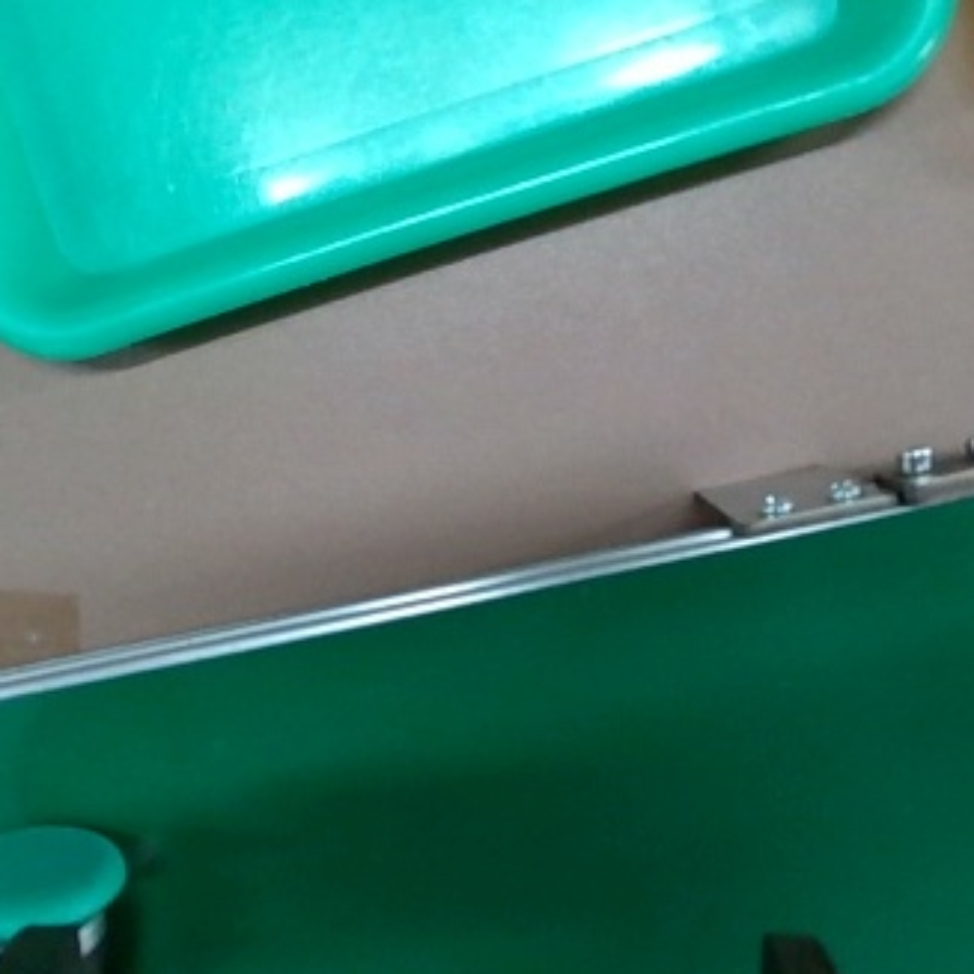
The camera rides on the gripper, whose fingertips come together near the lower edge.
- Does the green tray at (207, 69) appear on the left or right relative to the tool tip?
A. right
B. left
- B
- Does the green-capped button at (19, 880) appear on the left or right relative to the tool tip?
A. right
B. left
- B
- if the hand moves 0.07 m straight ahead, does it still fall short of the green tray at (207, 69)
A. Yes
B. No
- A
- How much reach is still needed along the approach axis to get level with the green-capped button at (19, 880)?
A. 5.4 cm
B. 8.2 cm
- B
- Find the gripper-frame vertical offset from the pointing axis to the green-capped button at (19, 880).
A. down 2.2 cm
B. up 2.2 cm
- A
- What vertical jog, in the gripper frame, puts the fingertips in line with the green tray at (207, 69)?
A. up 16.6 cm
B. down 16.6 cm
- A
